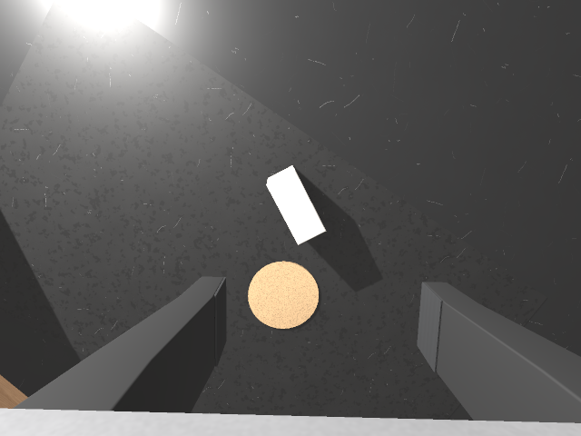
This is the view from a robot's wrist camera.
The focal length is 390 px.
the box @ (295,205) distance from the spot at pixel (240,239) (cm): 11
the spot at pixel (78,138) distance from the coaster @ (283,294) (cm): 30
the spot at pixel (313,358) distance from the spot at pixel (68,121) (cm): 41
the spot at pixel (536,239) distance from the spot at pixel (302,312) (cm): 31
